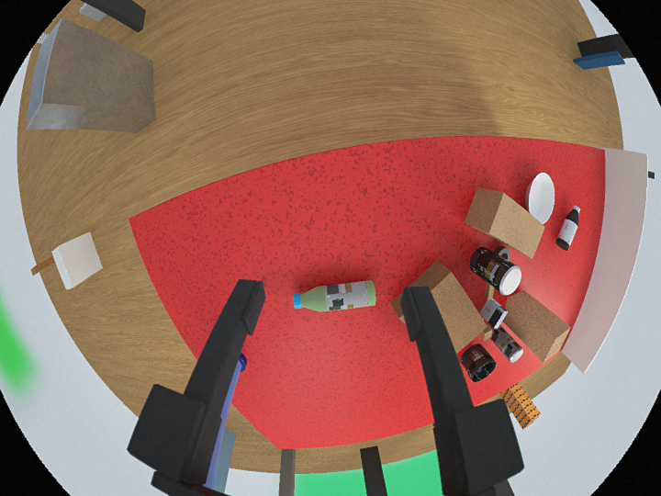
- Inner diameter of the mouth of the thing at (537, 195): 13.2 cm
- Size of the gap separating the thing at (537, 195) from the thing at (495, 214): 1.0 cm
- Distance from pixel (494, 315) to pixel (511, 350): 13.2 cm
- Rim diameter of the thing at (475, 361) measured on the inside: 9.1 cm
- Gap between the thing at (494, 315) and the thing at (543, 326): 7.1 cm
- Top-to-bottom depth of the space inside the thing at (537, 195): 2.9 cm
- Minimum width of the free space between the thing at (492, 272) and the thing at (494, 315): 10.6 cm
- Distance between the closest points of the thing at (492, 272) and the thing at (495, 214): 2.9 cm
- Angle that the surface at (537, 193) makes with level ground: 1 degree
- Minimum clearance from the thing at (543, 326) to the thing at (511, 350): 1.3 cm
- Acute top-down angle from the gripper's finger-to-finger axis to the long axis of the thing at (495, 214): 17 degrees
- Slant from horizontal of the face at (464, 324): 0 degrees
